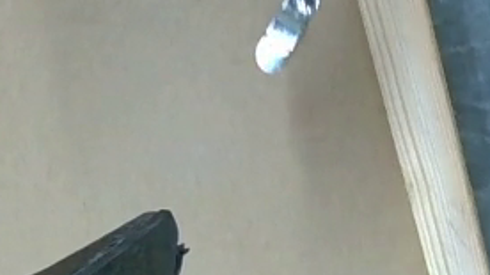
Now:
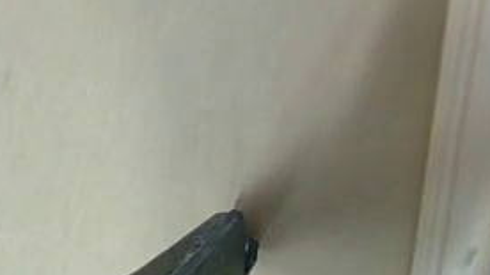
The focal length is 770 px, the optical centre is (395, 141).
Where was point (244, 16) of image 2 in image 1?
out of view
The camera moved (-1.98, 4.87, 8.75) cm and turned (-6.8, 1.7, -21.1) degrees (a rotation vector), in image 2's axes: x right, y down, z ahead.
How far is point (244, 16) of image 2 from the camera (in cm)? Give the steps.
Same point in image 1: out of view, so can't triangulate
Estimated depth ≈ 14.6 cm
